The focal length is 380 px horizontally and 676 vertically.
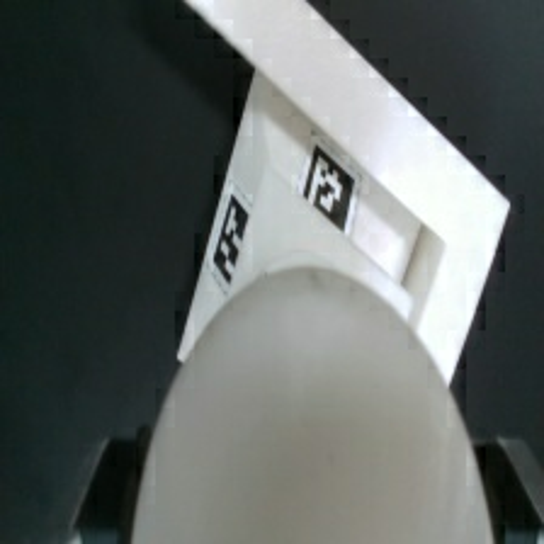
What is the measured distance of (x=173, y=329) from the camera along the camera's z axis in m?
0.195

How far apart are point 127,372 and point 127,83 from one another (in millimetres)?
81

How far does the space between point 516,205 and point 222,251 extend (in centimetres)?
14.4

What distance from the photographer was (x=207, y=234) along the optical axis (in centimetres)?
18.9

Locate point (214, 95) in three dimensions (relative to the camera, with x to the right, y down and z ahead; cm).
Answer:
(-2.9, -4.6, 18.1)

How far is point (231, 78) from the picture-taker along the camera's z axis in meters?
0.180

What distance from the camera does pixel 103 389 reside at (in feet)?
0.654

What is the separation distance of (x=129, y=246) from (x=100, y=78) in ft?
0.150

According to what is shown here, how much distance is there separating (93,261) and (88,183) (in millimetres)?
22

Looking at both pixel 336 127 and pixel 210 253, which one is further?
pixel 210 253

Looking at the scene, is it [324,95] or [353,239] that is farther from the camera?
[353,239]

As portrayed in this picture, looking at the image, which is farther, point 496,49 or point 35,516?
point 35,516

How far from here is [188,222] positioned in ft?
0.618

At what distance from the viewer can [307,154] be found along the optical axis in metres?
0.169

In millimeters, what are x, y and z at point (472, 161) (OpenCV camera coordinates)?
(95, -29, 186)

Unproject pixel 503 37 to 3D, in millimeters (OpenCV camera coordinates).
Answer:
(106, -60, 179)

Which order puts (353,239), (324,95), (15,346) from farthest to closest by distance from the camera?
(15,346), (353,239), (324,95)

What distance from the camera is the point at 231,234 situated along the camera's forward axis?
6.80 inches

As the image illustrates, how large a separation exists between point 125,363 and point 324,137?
0.390 ft

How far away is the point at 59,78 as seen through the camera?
0.180 m

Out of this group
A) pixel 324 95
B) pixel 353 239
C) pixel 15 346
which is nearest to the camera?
pixel 324 95

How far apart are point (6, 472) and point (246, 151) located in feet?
0.535

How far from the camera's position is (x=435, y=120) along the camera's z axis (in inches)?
7.21
